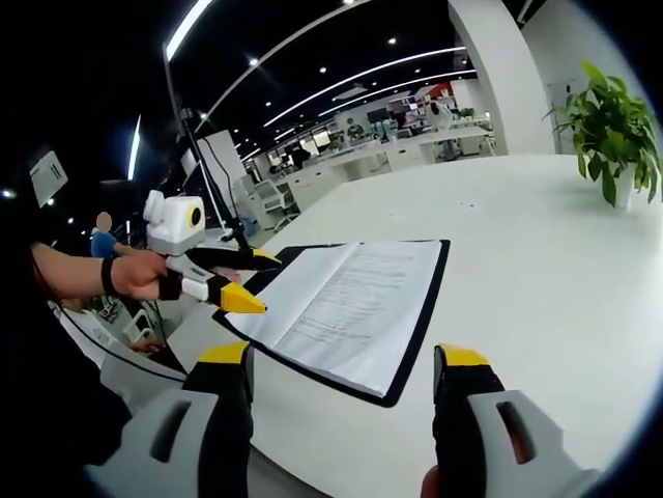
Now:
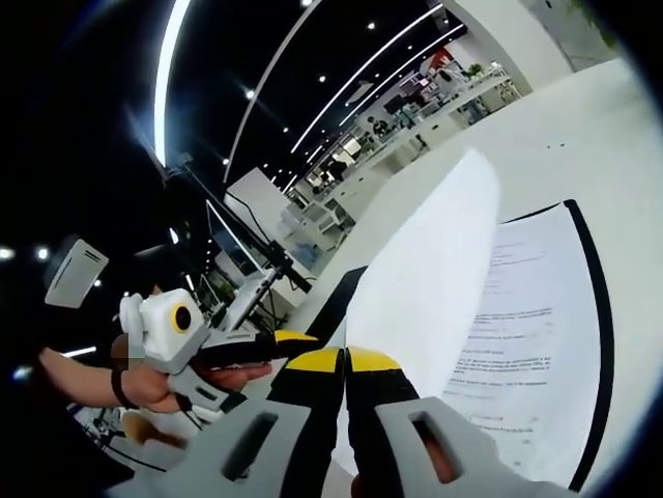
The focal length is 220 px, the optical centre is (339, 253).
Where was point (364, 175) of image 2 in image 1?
[322, 171]
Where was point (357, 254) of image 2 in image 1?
[297, 237]
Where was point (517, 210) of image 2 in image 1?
[411, 237]
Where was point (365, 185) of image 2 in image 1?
[320, 180]
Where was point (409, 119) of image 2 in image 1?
[384, 134]
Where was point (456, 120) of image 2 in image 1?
[424, 152]
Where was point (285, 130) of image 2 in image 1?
[267, 103]
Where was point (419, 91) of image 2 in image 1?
[404, 112]
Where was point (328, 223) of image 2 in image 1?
[275, 204]
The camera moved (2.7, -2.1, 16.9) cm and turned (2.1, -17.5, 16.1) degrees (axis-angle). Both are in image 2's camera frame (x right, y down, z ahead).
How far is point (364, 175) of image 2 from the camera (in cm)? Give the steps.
In image 1: (322, 171)
Lens distortion: small
Corrected for the turn = (322, 171) rotated by (-2.1, 17.5, -16.1) degrees = (368, 178)
Disparity in x = 368 - 364 = 4 px, too small to triangulate
Depth: about 259.7 cm
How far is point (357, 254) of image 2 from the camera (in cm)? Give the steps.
In image 1: (297, 237)
Lens distortion: small
Corrected for the turn = (297, 237) rotated by (-2.1, 17.5, -16.1) degrees = (362, 248)
Disparity in y = 248 - 254 = -6 px, too small to triangulate
Depth: about 57.8 cm
